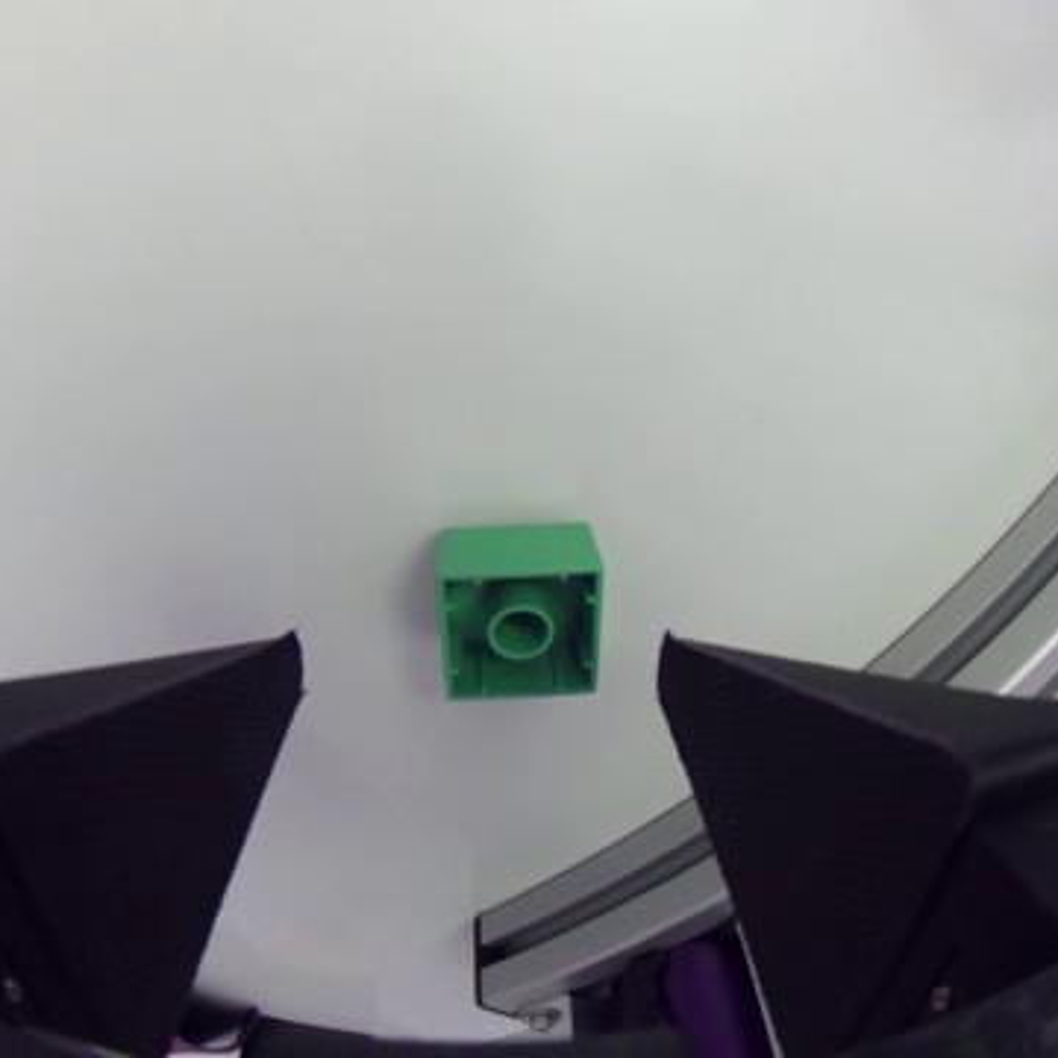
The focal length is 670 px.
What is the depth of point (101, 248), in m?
0.12
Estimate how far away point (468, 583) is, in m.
0.13
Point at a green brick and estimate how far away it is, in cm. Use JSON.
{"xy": [515, 571], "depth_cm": 12.5}
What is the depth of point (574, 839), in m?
0.19
